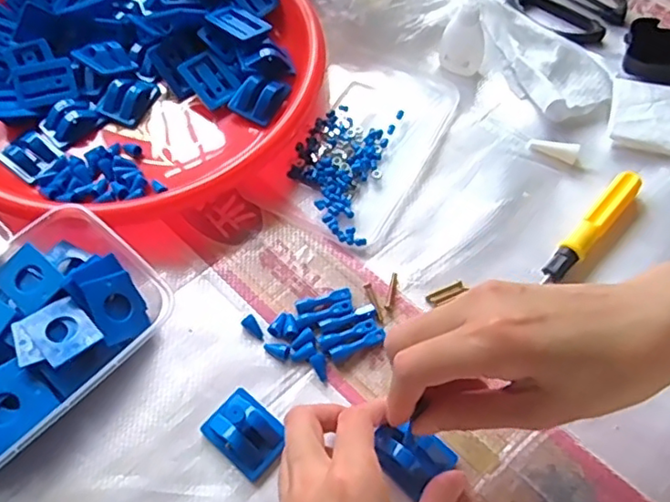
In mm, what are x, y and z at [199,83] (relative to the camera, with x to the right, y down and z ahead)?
(-106, -131, 468)

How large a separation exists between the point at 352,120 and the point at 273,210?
95 mm

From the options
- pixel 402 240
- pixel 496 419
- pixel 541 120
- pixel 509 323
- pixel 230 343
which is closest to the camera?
pixel 509 323

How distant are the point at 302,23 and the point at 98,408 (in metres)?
0.330

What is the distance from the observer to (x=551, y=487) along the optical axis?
337 mm

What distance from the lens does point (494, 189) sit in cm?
43.7

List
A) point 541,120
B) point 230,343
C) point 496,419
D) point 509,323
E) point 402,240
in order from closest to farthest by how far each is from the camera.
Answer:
1. point 509,323
2. point 496,419
3. point 230,343
4. point 402,240
5. point 541,120

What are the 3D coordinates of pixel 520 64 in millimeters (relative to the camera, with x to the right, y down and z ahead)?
(149, -150, 485)

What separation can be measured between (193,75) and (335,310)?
225mm

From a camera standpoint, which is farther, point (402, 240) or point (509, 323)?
point (402, 240)

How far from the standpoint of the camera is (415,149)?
1.507 feet

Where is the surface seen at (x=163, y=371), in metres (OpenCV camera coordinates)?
(-0.106, 0.074, 0.372)

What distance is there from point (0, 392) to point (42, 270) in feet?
0.250

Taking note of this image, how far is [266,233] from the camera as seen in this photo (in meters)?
0.422

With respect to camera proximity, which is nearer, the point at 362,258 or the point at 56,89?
the point at 362,258

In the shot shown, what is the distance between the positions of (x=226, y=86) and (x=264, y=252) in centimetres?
15.1

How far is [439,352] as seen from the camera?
26.9 cm

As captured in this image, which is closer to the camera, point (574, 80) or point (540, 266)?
point (540, 266)

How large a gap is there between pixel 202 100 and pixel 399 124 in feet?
0.507

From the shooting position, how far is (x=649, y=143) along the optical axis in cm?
45.2

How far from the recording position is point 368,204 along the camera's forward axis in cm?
43.1

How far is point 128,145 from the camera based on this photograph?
0.454m

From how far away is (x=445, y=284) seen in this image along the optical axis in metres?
0.401
